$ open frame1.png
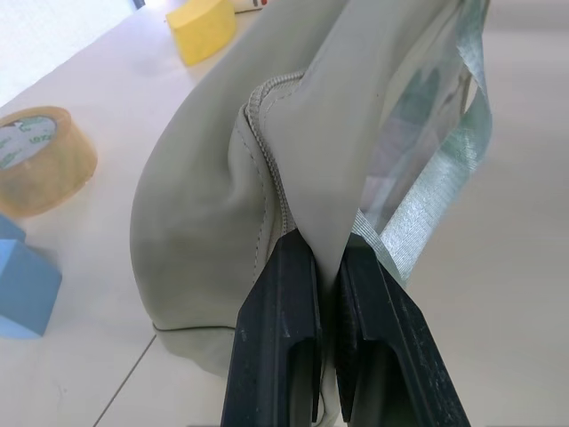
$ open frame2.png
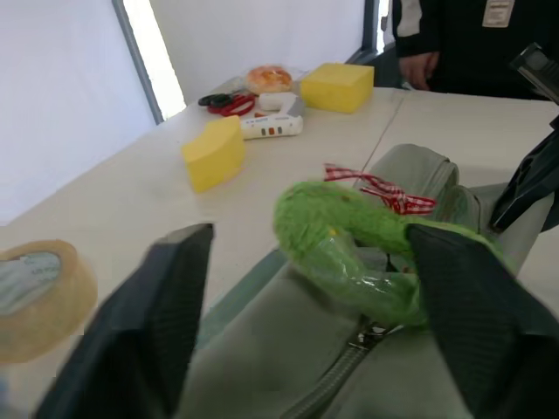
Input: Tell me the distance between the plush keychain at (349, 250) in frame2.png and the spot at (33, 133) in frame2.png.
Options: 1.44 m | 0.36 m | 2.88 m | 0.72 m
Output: 0.72 m
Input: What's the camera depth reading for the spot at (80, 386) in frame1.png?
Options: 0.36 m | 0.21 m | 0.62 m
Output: 0.21 m
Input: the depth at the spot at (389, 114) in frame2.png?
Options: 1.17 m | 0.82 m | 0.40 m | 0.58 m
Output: 0.58 m
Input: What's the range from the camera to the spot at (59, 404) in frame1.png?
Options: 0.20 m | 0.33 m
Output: 0.20 m
